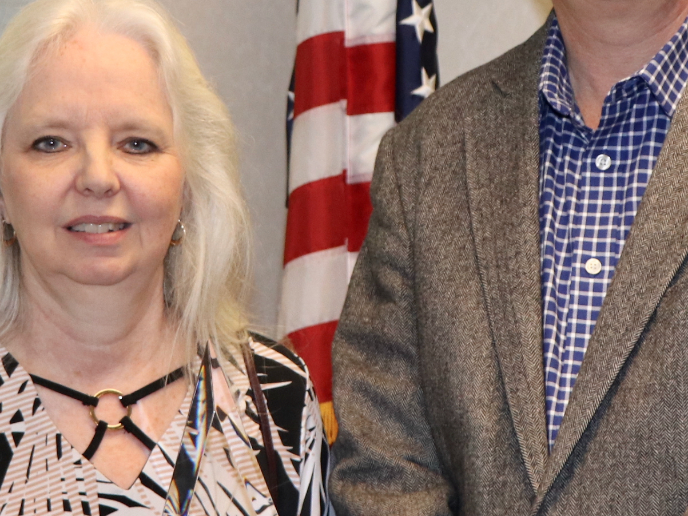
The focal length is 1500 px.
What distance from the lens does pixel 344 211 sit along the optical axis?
9.17 feet

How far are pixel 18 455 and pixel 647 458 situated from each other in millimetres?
668

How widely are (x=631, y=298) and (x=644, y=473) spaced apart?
0.59 ft

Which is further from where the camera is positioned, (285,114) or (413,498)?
(285,114)

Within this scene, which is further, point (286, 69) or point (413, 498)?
point (286, 69)

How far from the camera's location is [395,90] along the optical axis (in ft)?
9.16

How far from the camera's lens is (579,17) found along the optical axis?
1704mm

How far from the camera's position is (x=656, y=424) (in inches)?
60.2

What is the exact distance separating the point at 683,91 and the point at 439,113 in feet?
1.11

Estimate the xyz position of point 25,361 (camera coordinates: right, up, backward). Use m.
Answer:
(-0.36, -0.12, -1.73)

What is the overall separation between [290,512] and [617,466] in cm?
39

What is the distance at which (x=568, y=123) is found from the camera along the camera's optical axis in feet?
5.66

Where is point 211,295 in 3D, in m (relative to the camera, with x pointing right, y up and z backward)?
(-0.16, -0.04, -1.82)

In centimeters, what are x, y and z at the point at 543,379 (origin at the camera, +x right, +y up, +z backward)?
(21, -13, -161)

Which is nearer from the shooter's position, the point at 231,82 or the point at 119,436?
the point at 119,436

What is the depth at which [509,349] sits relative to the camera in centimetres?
163

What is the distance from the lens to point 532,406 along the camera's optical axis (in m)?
1.60

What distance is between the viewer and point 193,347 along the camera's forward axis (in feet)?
5.88

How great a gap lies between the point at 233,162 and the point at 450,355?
391 millimetres

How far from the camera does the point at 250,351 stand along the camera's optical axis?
5.93 ft

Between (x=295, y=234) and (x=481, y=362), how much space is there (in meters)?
1.19
